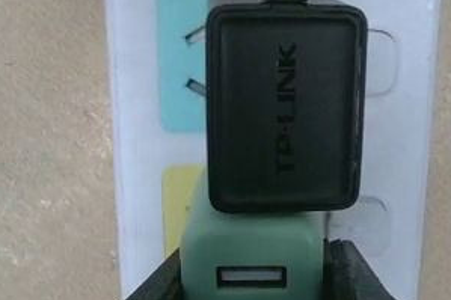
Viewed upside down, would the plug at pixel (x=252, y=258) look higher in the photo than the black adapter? yes
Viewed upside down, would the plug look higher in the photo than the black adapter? yes
